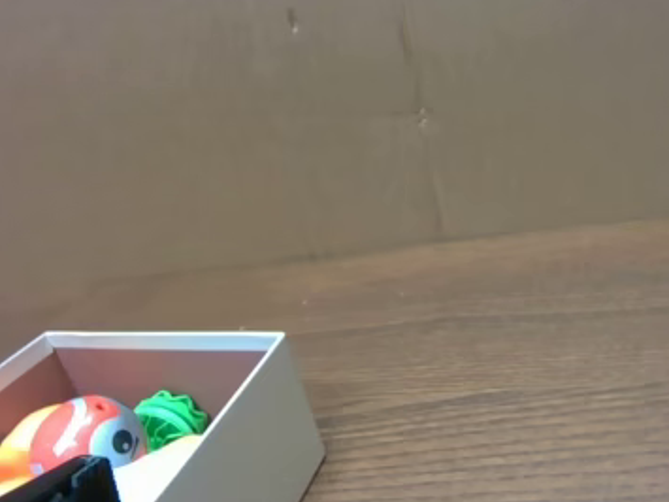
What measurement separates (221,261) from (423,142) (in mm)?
274

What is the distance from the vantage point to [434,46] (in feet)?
1.796

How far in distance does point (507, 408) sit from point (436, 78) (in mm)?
318

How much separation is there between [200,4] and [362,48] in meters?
0.158

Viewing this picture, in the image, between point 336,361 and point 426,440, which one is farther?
point 336,361

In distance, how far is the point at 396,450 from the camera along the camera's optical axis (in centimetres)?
36.9

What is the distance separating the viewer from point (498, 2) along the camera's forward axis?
0.516 meters

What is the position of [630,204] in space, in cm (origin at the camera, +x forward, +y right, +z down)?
(56.1, 28.4, -4.4)

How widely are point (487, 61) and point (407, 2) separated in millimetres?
86

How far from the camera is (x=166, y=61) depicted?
0.624m

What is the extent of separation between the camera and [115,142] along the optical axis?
681mm

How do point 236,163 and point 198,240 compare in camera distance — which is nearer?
point 236,163

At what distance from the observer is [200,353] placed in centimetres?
38.4

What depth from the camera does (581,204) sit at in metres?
0.574

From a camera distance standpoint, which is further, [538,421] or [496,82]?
[496,82]

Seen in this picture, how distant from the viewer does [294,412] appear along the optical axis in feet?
1.139

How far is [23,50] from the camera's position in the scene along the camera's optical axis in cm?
66.0

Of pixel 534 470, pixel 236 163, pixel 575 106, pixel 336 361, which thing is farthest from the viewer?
pixel 236 163

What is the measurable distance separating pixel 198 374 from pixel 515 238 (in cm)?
34.6

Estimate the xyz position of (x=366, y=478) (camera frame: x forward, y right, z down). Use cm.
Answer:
(35.5, 1.9, 13.3)

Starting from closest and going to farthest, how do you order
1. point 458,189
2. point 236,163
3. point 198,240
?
point 458,189, point 236,163, point 198,240

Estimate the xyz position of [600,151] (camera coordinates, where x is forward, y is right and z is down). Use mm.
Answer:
(547, 247, -92)

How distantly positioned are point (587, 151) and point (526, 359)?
238 millimetres
